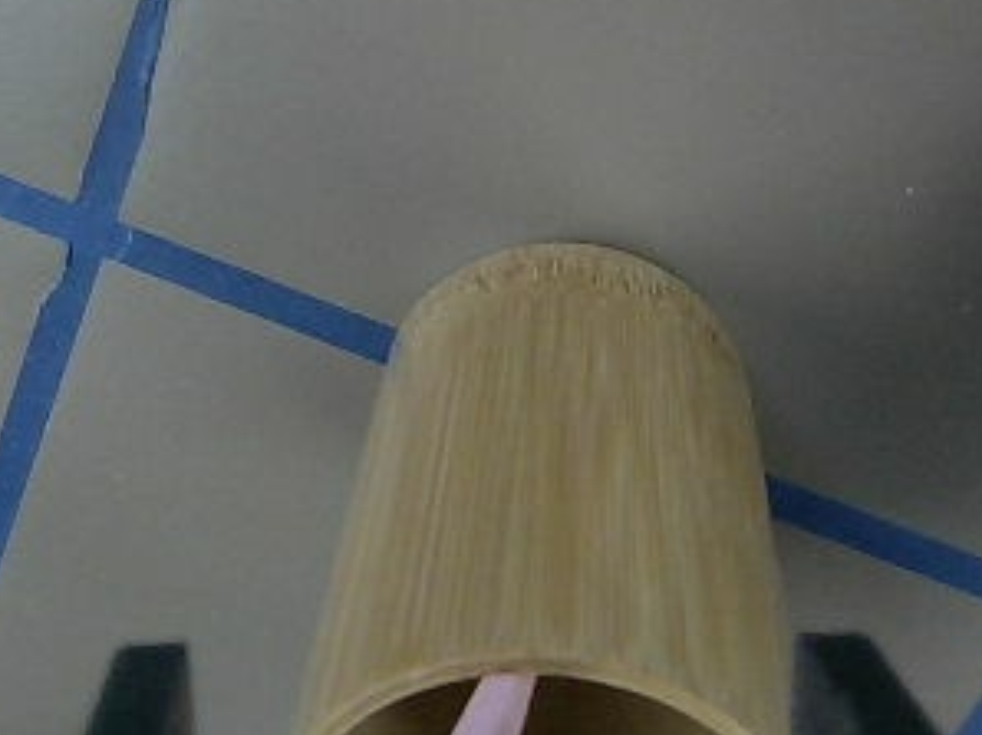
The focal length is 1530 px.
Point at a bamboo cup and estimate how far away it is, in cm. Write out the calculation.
Pixel: (555, 522)
Edge pixels: (327, 598), (779, 598)
Apparent size = 779 - 327 = 452 px
Physical size ≈ 7.3 cm
Distance = focal length · physical size / apparent size = 1530 · 7.3 / 452 = 24.7 cm
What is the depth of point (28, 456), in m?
0.368
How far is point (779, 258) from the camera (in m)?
0.319
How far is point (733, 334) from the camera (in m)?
0.328
